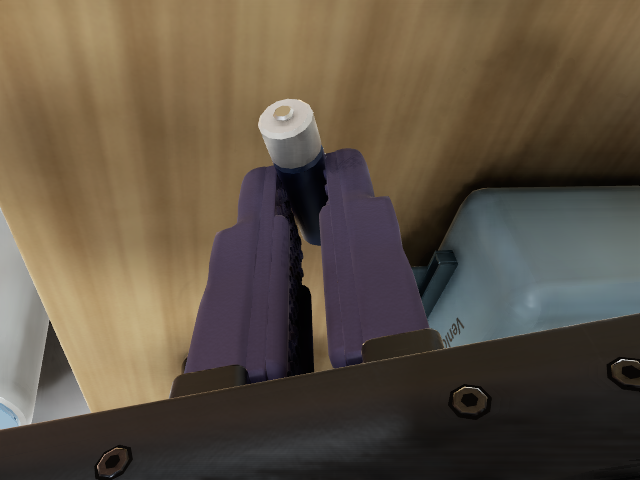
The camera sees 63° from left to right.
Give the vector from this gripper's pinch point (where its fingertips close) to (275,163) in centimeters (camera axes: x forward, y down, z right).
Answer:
(-1.7, -0.8, -0.9)

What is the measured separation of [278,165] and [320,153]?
0.038 feet

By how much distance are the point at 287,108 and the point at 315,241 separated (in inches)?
1.87

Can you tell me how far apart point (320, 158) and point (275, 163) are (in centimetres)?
1.2

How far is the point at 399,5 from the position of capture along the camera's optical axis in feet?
0.642

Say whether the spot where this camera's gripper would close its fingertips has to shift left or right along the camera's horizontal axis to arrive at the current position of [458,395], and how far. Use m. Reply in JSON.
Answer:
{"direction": "right", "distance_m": 0.018}

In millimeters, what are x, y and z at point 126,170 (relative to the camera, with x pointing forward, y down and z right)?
(233, -31, -86)

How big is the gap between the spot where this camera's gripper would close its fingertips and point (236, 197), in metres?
0.112

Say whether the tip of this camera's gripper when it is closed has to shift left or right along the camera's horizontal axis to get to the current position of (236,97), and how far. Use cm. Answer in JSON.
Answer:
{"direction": "left", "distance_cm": 3.2}

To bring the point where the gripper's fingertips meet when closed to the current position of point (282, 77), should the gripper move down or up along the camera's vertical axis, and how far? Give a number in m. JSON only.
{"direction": "up", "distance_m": 0.054}

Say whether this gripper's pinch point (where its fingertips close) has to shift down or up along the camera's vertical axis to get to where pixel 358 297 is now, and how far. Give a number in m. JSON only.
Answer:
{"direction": "down", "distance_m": 0.022}

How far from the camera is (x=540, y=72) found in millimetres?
231

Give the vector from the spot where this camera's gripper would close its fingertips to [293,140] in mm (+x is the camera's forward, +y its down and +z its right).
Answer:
(-27, -12, -4)

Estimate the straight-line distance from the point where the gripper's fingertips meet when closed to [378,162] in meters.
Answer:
0.111

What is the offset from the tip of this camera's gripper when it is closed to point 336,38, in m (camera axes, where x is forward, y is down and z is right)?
(0.048, -0.066, 0.009)

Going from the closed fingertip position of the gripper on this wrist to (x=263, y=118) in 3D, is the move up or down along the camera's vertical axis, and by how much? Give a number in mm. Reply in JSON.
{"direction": "up", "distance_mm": 18}

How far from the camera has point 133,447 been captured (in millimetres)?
65

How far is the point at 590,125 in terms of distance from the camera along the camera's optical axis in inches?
10.32

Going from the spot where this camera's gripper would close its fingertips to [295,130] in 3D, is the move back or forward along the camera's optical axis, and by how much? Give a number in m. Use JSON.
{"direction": "back", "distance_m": 0.028}

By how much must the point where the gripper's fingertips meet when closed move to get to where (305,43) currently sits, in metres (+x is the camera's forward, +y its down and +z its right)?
(0.048, -0.064, -0.003)
